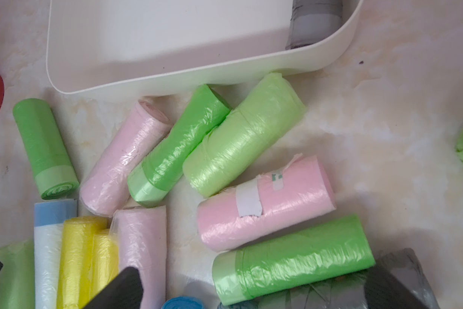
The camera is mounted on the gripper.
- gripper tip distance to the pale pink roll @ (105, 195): 11 in.
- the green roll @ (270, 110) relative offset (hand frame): Right 1 in, up 0 in and forward 6 in.
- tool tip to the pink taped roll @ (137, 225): 9 in.
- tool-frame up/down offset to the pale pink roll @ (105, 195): Down 4 in.
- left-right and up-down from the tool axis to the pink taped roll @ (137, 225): Left 5 in and down 5 in.
